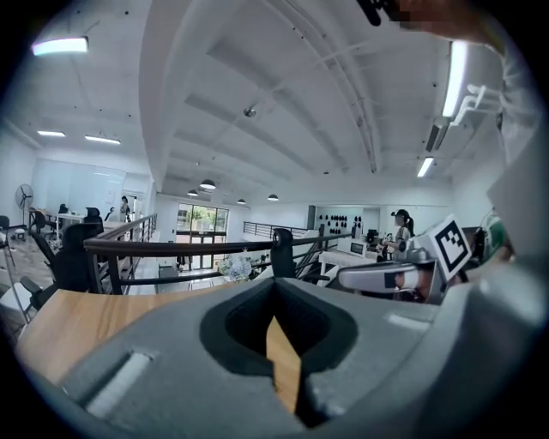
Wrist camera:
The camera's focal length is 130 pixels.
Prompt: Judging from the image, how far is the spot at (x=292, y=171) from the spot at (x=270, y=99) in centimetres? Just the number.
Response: 345

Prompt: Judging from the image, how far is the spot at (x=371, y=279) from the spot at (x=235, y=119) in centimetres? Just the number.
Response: 341

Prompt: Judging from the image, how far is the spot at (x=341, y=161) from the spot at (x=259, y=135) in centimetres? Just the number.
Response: 278

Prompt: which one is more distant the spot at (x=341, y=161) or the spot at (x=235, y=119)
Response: spot at (x=341, y=161)

